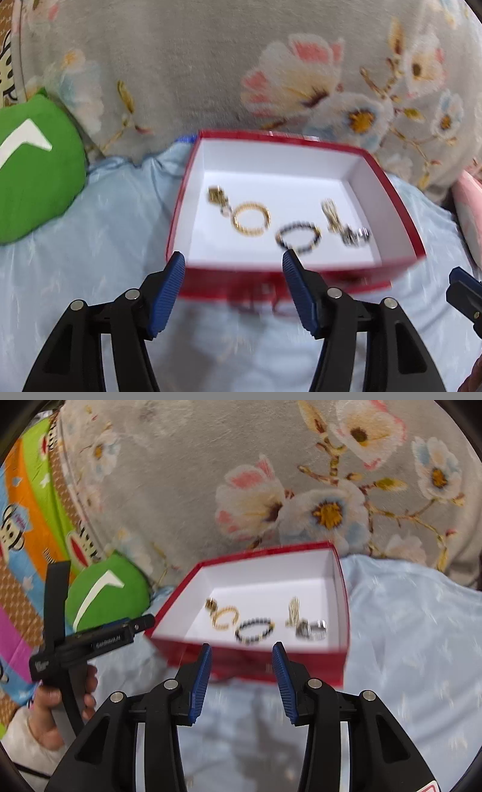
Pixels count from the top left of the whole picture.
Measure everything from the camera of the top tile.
- depth at the grey floral blanket at <233, 68>: 294 mm
- distance from camera to the red box at <395, 197>: 265 mm
- the spot at <137, 71> depth: 270 mm
- the spot at <81, 215> observed depth: 271 mm
- measured depth of the spot at <373, 199>: 322 mm
- depth to the spot at <328, 107>: 350 mm
